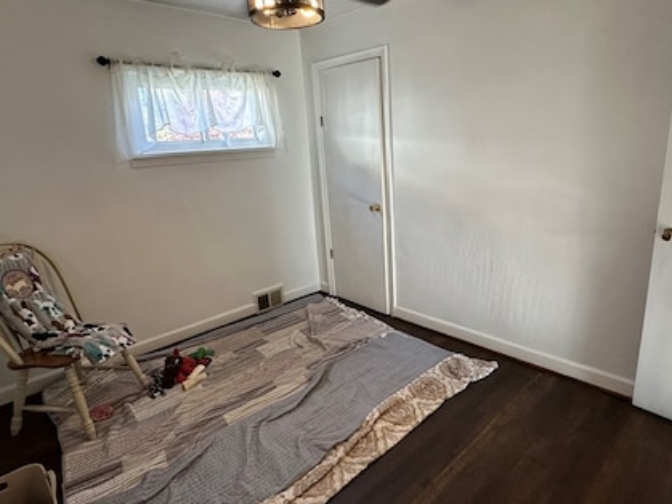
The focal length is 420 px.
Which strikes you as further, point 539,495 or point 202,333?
point 202,333

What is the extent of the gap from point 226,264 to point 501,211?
6.78ft

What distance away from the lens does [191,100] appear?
2.96 metres

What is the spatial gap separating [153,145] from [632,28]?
2.77 meters

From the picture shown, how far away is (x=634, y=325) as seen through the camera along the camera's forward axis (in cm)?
198

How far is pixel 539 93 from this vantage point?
2.09 m

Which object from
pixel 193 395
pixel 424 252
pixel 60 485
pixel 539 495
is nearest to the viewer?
pixel 539 495

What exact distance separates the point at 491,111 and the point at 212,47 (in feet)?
6.55

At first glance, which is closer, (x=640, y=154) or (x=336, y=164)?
(x=640, y=154)

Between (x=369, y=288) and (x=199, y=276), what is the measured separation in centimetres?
131

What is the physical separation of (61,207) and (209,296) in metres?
1.10

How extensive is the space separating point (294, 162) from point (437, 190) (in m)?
1.37

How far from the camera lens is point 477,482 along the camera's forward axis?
1677 mm

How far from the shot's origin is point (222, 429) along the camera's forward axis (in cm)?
215

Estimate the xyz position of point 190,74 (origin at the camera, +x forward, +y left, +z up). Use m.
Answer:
(2.92, 0.97, 1.21)

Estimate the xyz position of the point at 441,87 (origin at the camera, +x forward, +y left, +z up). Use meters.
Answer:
(2.51, -0.66, 1.02)

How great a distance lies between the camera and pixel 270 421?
2.16m

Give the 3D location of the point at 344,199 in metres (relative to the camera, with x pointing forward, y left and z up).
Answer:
(3.44, -0.08, 0.43)

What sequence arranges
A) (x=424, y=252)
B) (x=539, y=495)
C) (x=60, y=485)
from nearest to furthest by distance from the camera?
(x=539, y=495)
(x=60, y=485)
(x=424, y=252)

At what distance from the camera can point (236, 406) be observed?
7.59 feet

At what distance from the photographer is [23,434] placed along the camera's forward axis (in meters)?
2.30

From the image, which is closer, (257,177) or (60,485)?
(60,485)

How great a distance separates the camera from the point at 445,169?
263 cm
